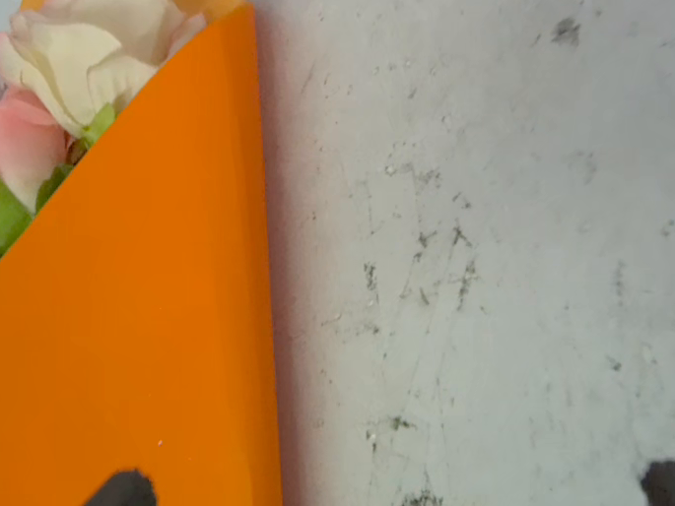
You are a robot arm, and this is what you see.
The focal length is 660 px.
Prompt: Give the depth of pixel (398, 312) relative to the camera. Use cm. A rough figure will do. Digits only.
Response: 21

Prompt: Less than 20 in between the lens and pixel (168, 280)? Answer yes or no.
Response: yes

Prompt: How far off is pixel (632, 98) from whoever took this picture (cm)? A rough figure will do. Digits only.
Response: 17

